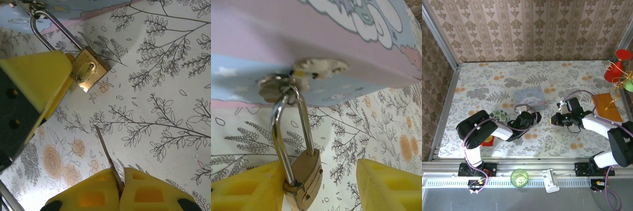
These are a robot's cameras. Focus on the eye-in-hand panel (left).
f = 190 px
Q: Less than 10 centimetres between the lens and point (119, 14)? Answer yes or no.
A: No
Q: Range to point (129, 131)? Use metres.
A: I'd say 0.145 metres.
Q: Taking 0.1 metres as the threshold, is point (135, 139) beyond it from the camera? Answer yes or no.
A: Yes
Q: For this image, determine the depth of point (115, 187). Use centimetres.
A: Around 7.1 centimetres.
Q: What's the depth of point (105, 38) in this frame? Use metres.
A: Its depth is about 0.156 metres.
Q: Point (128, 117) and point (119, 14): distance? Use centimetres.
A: Estimated: 8.1 centimetres.
